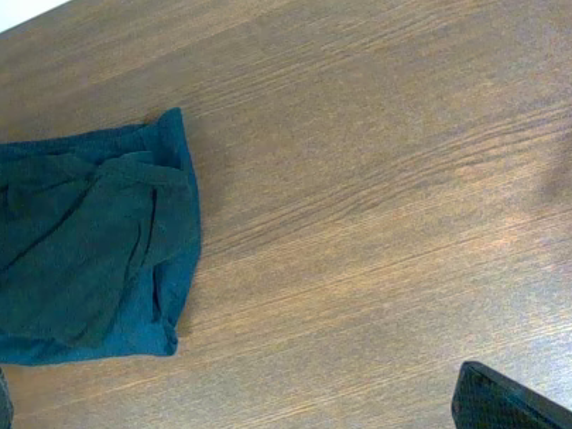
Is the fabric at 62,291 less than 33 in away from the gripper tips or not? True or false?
True
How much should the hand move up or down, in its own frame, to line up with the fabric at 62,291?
Down by 7.0 in
